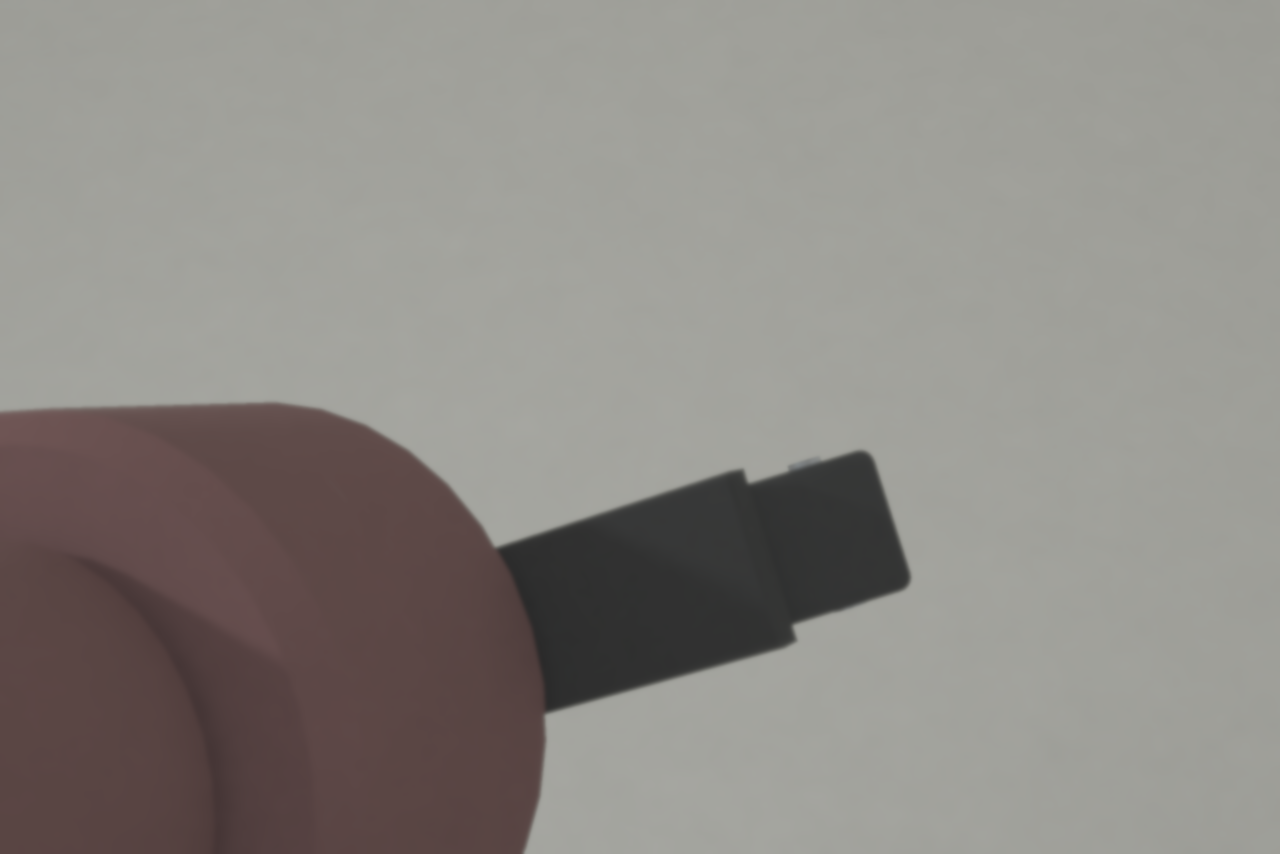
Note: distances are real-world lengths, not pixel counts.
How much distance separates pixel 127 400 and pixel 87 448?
5.065 feet

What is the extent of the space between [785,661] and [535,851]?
0.28m

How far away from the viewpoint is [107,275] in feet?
5.83

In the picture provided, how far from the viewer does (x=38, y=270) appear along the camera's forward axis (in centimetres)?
178.4

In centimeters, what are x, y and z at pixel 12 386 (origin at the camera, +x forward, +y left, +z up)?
(164.1, 64.5, 4.2)

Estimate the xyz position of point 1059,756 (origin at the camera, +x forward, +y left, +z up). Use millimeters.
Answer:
(1309, -344, -270)

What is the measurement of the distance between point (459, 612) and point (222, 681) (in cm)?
2.9

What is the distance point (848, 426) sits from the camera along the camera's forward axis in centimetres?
159.9

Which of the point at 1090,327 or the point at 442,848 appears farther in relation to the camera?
the point at 1090,327

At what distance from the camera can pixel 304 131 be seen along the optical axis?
1.99 meters

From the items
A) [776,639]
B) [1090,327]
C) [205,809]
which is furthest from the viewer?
[1090,327]

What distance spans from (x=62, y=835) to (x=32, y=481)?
4.2 cm

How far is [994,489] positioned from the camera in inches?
60.40

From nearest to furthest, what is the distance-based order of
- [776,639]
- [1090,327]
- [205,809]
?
[205,809] → [776,639] → [1090,327]

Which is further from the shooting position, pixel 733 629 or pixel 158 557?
pixel 733 629

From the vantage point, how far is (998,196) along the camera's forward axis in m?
1.89

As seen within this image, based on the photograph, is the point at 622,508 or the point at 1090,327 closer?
the point at 622,508

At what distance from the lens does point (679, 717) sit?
4.385 feet

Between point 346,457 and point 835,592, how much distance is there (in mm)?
57

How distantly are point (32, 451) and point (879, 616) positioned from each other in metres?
1.30

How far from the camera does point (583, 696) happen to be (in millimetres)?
185

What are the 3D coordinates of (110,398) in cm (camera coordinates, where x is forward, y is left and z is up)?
(162.8, 54.0, 2.9)

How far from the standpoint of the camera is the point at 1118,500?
1.52 metres
